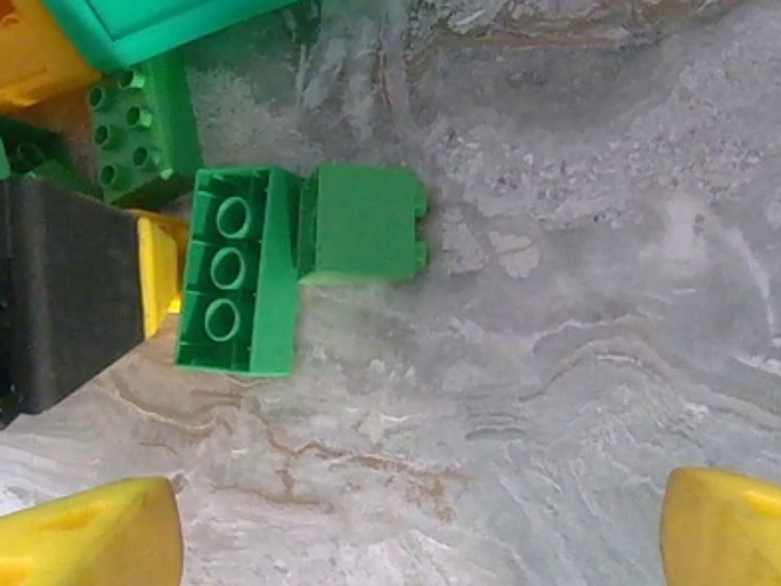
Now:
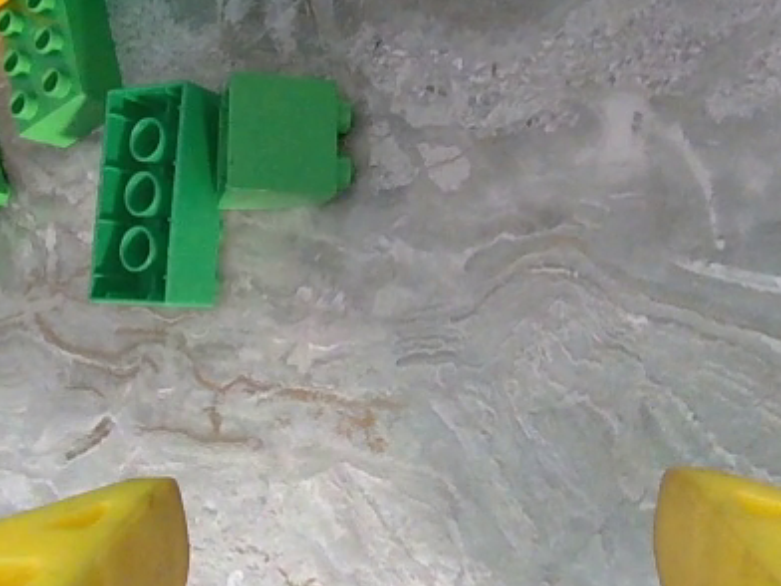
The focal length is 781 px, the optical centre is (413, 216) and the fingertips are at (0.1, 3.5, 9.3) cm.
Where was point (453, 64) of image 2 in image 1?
[524, 159]
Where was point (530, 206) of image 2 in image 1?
[596, 296]
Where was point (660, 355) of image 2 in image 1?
[719, 443]
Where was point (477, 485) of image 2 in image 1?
[542, 557]
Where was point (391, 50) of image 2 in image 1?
[465, 143]
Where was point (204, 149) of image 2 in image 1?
[286, 227]
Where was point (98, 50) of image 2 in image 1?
[182, 127]
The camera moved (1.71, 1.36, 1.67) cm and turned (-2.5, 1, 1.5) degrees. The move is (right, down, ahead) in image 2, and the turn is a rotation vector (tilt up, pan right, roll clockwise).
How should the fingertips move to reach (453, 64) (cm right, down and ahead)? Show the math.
Same point in image 1: (524, 159)
Lens distortion: small
Without the rotation = (524, 159) rotated by (2.5, -1, -1.5) degrees = (509, 122)
Parallax in y = 122 - 64 = 58 px
Pixels from centre = 122 - 216 = -94 px
Depth = (focal length · move down - pixels from centre · move ahead) / parallax = (781 · 1.36 - (-94) · 1.67) / 58 = (1062.16 - (-156.98)) / 58 = 1219.14 / 58 = 21.0 cm
Right of the camera = (x - centre x) · depth / focal length = (453 - 413) · 21.0 / 781 = 1.1 cm
Down from the camera = (y - centre y) · depth / focal length = (64 - 216) · 21.0 / 781 = -4.1 cm
Offset = (right, down, depth) - fingertips = (1.1, -4.1, 21.0) - (0.1, 3.5, 9.3) = (1.0, -7.6, 11.7) cm
Between the fingers? no
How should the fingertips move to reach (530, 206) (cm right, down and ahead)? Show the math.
Same point in image 1: (596, 296)
Lens distortion: small
Without the rotation = (596, 296) rotated by (2.5, -1, -1.5) degrees = (583, 257)
Parallax in x = 583 - 530 = 53 px
Pixels from centre = 583 - 413 = 170 px
Depth = (focal length · move right - pixels from centre · move ahead) / parallax = (781 · 1.71 - 170 · 1.67) / 53 = (1335.51 - 283.9) / 53 = 1051.61 / 53 = 19.8 cm
Right of the camera = (x - centre x) · depth / focal length = (530 - 413) · 19.8 / 781 = 3.0 cm
Down from the camera = (y - centre y) · depth / focal length = (206 - 216) · 19.8 / 781 = -0.3 cm
Offset = (right, down, depth) - fingertips = (3.0, -0.3, 19.8) - (0.1, 3.5, 9.3) = (2.9, -3.8, 10.5) cm
Between the fingers? no
